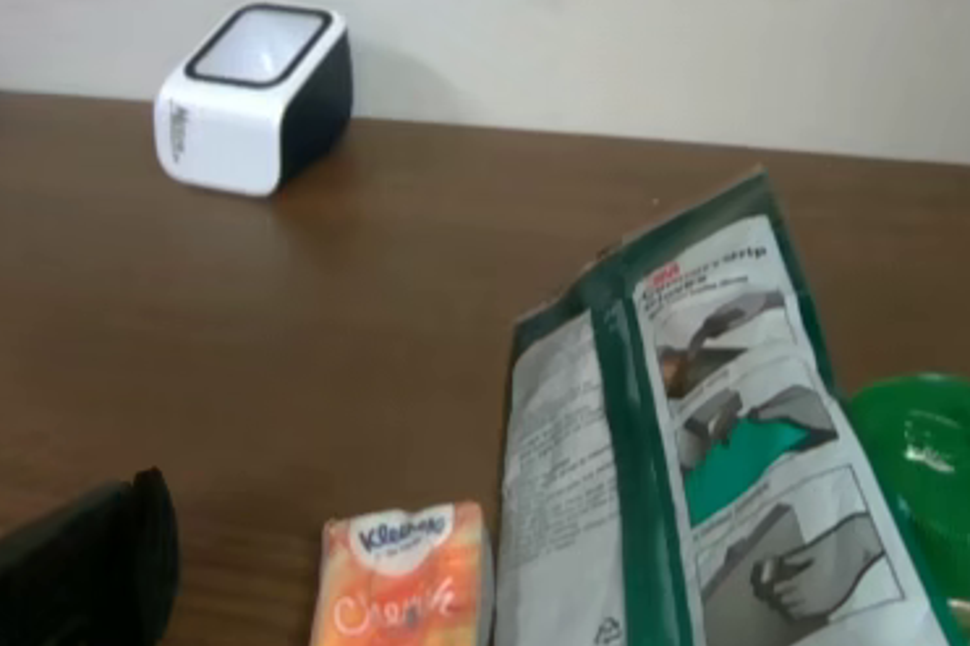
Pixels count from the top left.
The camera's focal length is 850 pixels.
Tell me how wide the small white box-shaped barcode scanner is.
Answer:
It's about 0.122 m across.
Of the small white box-shaped barcode scanner and the orange-and-white crinkly plastic packet at (403, 613), which has the smaller depth?
Answer:
That's the orange-and-white crinkly plastic packet.
what is distance of the long green packet at (712, 579) to the camera
Answer:
Maybe 0.223 m.
